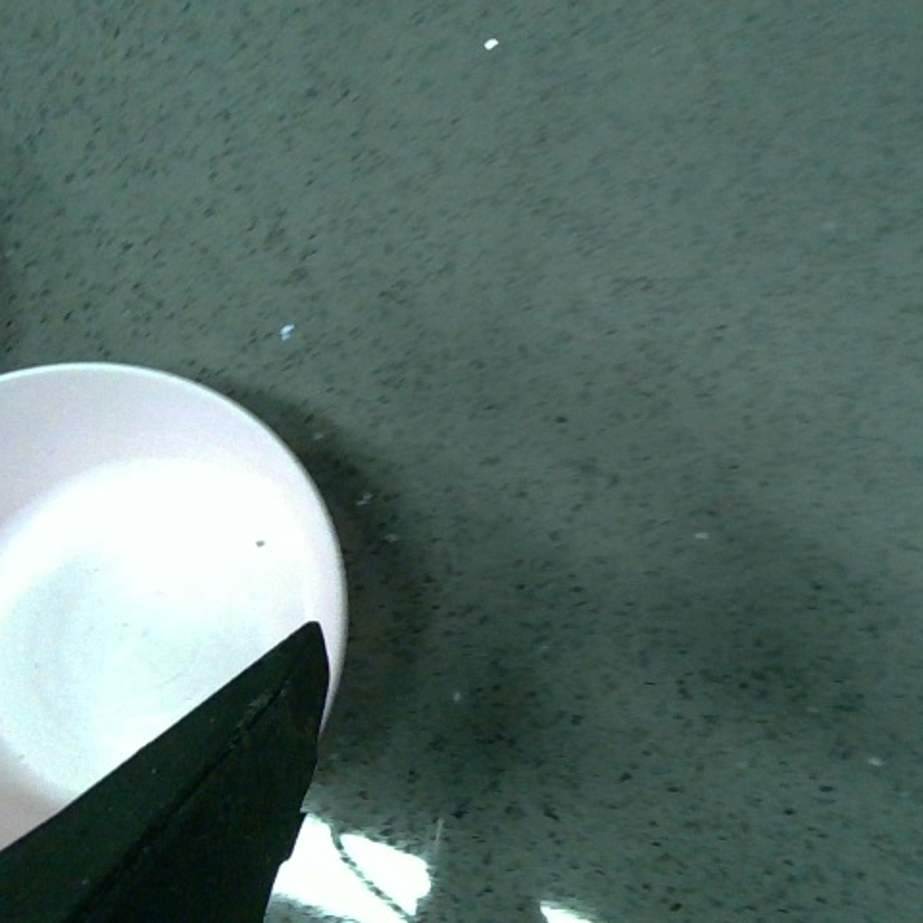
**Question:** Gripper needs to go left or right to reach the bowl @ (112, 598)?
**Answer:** left

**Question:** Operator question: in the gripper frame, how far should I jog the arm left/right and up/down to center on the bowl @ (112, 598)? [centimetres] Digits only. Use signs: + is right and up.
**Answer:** [-13.2, -6.5]

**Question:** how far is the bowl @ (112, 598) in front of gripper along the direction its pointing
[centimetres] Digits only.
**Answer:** 8.6

